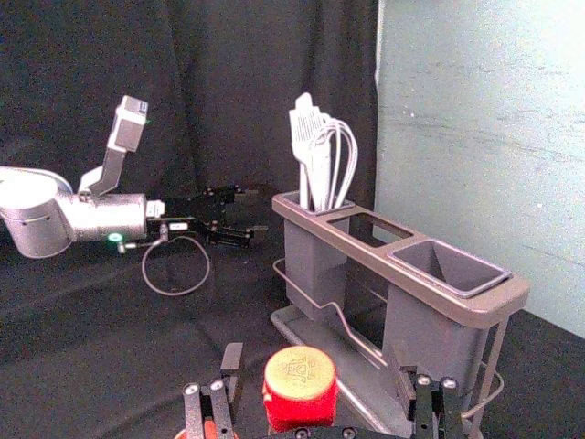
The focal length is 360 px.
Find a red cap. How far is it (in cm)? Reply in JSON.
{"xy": [299, 385], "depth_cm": 13.8}
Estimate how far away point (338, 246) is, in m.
0.286
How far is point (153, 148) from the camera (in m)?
0.799
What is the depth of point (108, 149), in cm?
35.5
